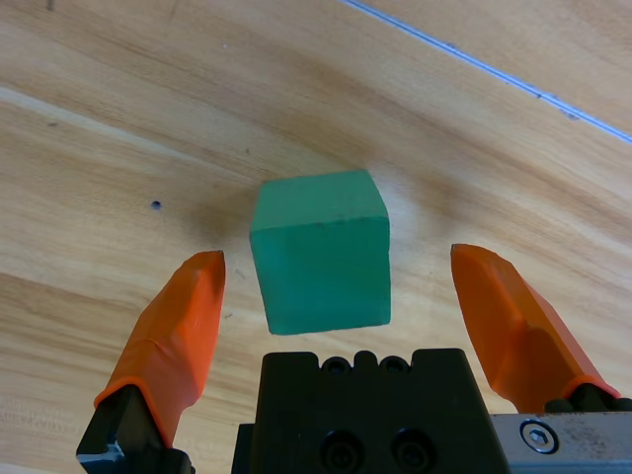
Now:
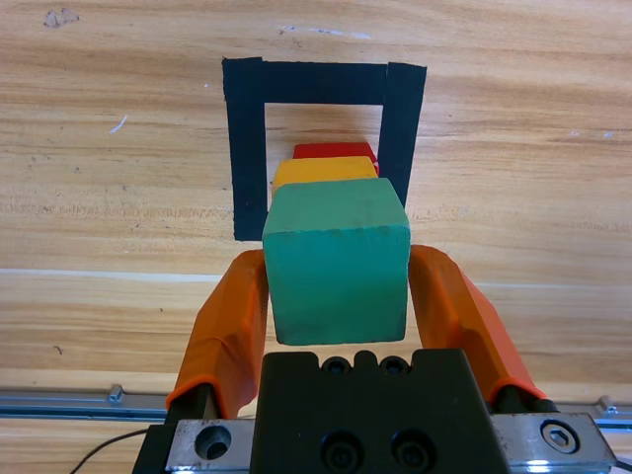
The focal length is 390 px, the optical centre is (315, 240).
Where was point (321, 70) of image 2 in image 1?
hidden
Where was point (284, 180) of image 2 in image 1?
moved
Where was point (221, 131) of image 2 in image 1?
hidden
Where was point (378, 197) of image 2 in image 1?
moved
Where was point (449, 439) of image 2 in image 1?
on the gripper
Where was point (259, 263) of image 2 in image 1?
on the gripper
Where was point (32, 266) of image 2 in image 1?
out of view
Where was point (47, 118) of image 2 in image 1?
hidden
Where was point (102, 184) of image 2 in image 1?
hidden
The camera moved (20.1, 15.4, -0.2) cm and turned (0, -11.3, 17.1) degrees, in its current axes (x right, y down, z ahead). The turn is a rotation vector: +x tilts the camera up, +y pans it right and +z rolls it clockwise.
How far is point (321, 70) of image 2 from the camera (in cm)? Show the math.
Match in image 1: hidden, so can't triangulate
Depth ≈ 19.5 cm
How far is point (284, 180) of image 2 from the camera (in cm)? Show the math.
Match in image 1: it moved, so can't triangulate
Depth ≈ 15.6 cm
